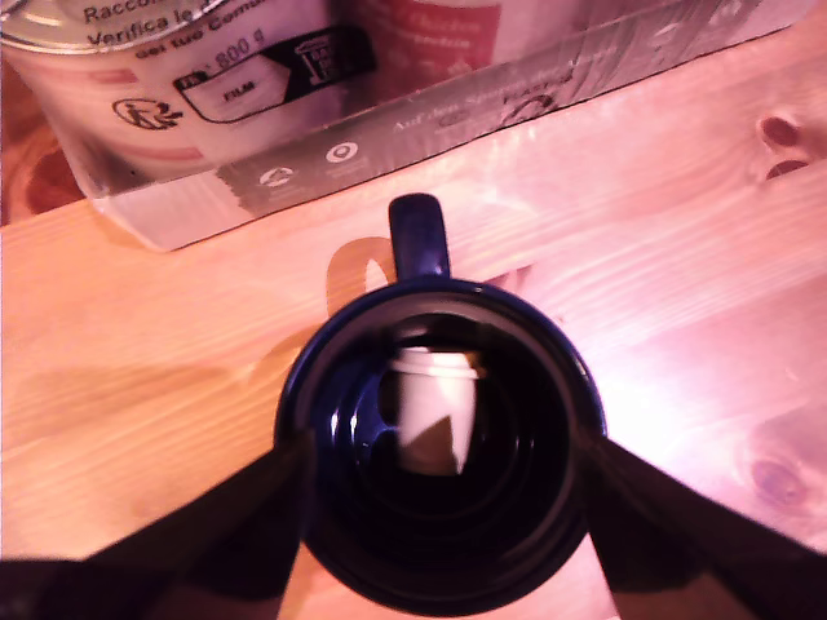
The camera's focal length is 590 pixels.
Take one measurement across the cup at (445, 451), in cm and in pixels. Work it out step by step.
Actual span ≈ 8.1 cm
Opposite edges: (324, 324), (557, 569)
Apparent span = √((557 − 324)² + (569 − 324)²) = 338 px
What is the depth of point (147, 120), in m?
0.17
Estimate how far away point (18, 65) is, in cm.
15.1
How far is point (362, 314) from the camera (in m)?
0.15
